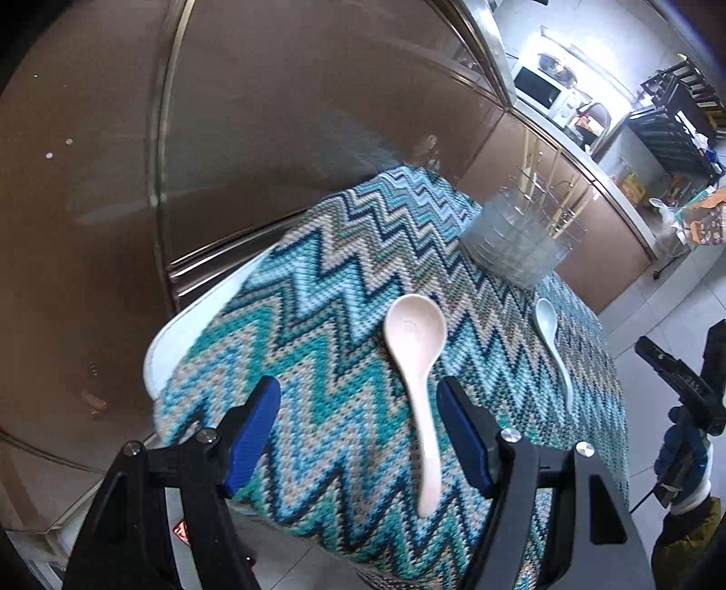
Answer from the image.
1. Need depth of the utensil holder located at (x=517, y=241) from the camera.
around 29.3 cm
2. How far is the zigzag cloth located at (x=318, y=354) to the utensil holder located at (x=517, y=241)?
around 27.3 cm
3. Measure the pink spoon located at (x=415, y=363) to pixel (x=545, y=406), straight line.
around 17.0 cm
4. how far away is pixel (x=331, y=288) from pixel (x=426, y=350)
around 8.2 cm
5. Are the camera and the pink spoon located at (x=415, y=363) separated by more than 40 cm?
no
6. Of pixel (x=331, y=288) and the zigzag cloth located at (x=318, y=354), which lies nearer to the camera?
the zigzag cloth located at (x=318, y=354)
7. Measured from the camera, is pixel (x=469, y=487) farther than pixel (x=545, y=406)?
no
